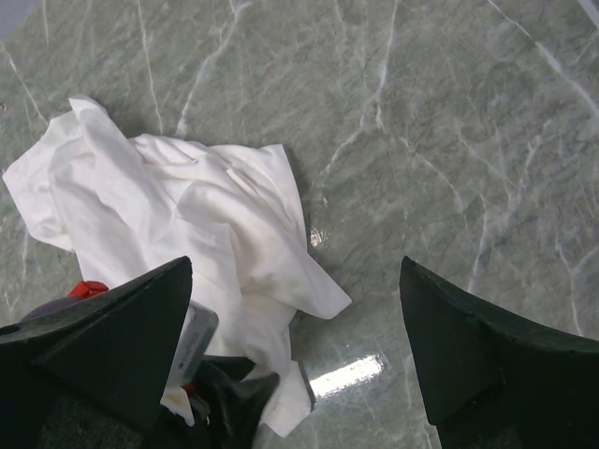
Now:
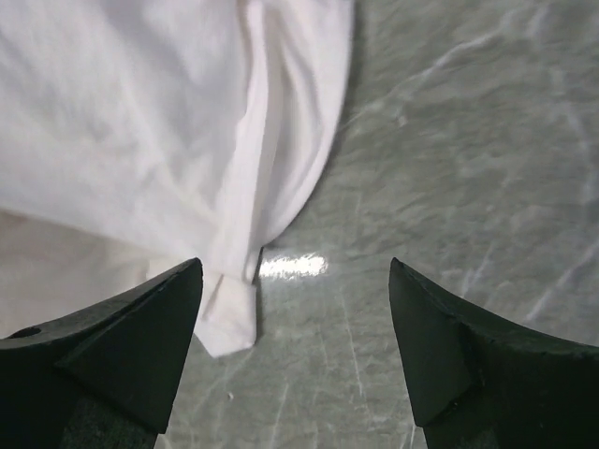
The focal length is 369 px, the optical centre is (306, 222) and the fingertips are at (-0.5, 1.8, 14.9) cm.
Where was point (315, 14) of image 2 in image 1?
[262, 159]
